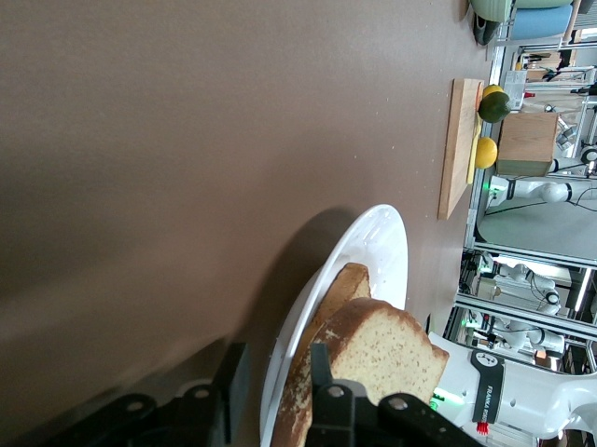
the surface at column 409, row 228 camera range: 18.2 in.
farther from viewpoint the surface at column 372, row 138 vs the surface at column 87, row 216: The surface at column 372, row 138.
straight-line distance the surface at column 87, row 216 to the surface at column 161, row 209: 1.0 in.
true distance the surface at column 118, row 305 to the surface at column 470, row 146: 32.5 in.
distance between the surface at column 372, row 138 and the surface at column 16, row 83: 9.5 in.
the surface at column 118, row 305 camera range: 4.4 in.
